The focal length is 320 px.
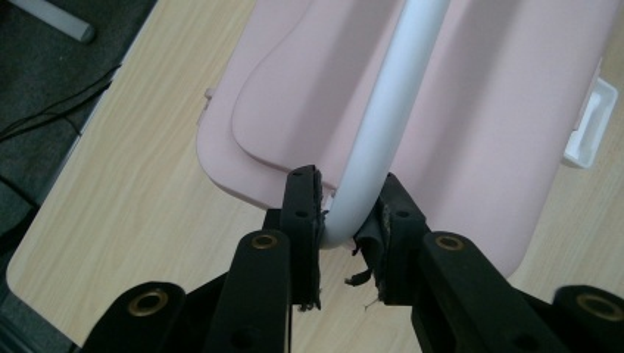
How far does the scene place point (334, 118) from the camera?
0.441ft

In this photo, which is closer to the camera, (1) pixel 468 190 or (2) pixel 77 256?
(1) pixel 468 190

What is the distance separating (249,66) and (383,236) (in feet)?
0.36

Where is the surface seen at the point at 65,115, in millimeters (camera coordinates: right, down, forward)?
(-862, -215, 1108)

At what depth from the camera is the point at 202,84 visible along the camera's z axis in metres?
0.32

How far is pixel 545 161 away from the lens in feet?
0.41

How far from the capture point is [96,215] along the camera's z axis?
0.33 m

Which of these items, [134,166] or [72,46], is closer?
[134,166]

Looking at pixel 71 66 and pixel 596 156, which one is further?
pixel 71 66

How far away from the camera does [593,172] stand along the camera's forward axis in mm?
254

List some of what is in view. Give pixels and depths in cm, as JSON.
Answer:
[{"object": "white handle", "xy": [383, 125], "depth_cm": 7.6}]

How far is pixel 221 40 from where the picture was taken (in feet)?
1.07

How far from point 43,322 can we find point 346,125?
4.400 feet

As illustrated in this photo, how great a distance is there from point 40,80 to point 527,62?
150.5 centimetres

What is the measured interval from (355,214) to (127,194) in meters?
0.31

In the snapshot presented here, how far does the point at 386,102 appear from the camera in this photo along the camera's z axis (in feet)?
0.25

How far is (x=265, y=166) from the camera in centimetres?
14.1

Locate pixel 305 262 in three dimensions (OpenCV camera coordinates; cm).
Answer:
(-0.2, 2.1, 7.8)
